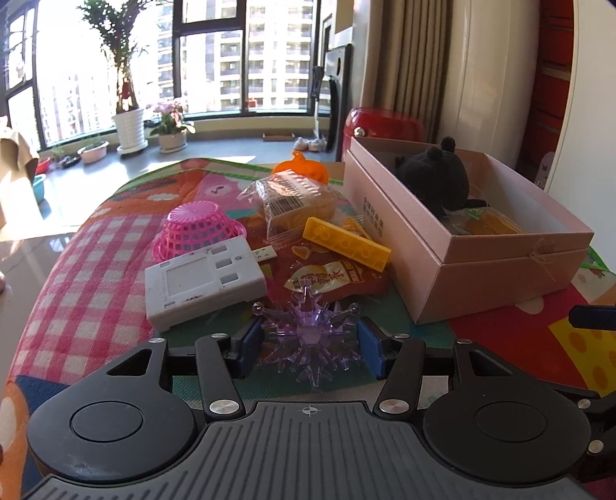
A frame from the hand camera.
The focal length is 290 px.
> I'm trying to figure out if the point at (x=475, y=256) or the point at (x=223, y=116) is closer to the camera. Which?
The point at (x=475, y=256).
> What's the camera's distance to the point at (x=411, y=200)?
18.0cm.
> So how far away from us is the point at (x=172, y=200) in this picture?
30.1cm.
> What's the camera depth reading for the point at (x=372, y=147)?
29.8cm.
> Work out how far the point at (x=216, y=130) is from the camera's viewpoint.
254.2cm.
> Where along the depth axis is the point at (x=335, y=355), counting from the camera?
13.6cm.
